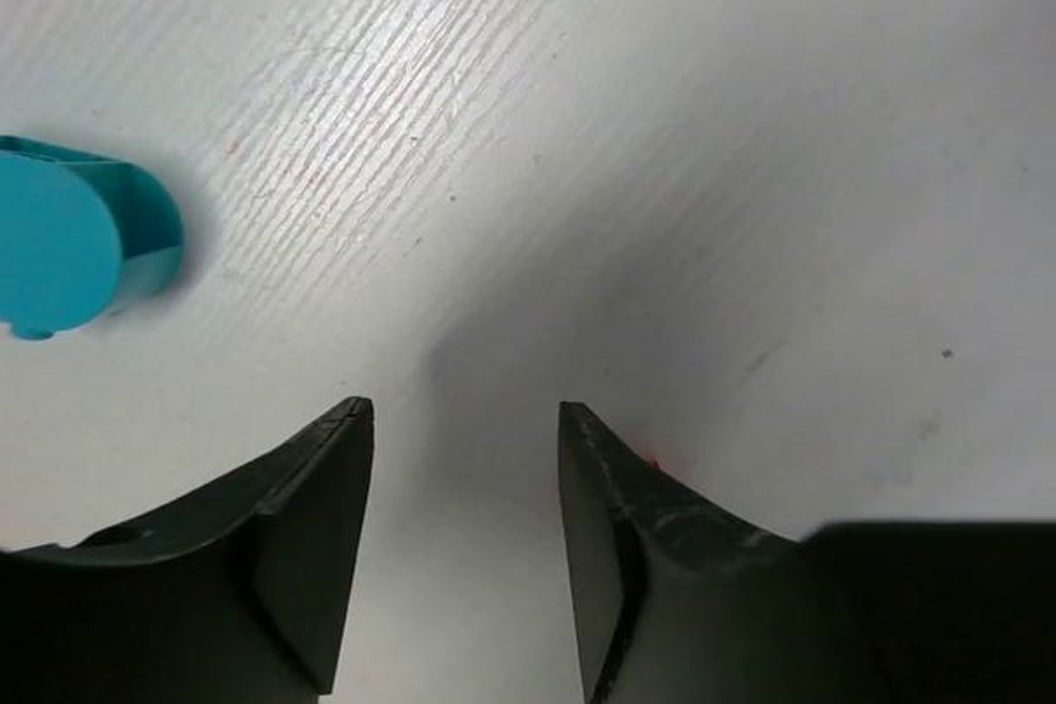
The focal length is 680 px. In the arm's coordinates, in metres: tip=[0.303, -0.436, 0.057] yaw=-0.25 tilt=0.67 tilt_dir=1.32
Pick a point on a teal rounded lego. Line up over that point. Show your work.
Teal rounded lego: at (49, 252)
Where the gripper would land: (468, 368)
Error right in the picture ≈ -0.092 m
Error up in the picture ≈ 0.034 m
Picture right, in the arm's axes = (cos(yaw), sin(yaw)) = (cos(-0.25), sin(-0.25)) = (0.969, -0.247)
Picture up, in the arm's axes = (-sin(yaw), cos(yaw)) = (0.247, 0.969)
Move = error right * picture right + error up * picture up = -0.092 * (0.969, -0.247) + 0.034 * (0.247, 0.969) = (-0.081, 0.056) m
Target = tip + move = (0.303, -0.436) + (-0.081, 0.056) = (0.222, -0.380) m
Distance to move = sqrt((-0.081)^2 + 0.056^2) = 0.098 m
Lined up to begin with (within 0.02 m)? 0.098 >= 0.02, so no
